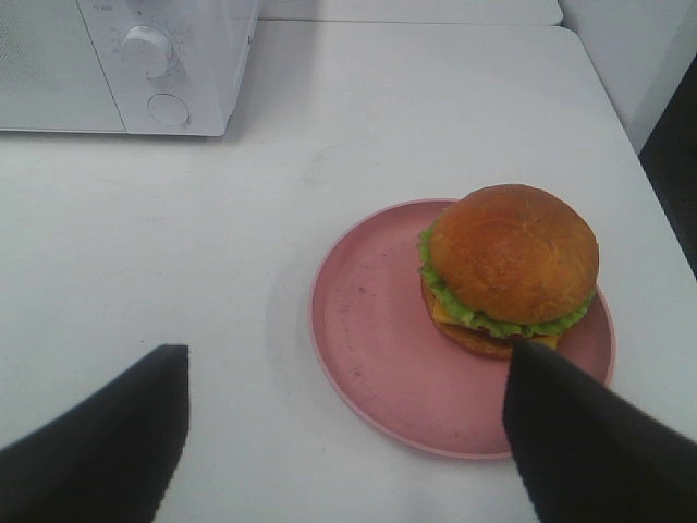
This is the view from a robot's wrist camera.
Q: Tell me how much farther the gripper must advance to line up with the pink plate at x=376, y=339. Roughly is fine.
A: 24cm
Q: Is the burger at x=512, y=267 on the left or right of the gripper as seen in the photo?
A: Right
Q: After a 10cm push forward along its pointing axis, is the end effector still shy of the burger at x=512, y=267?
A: Yes
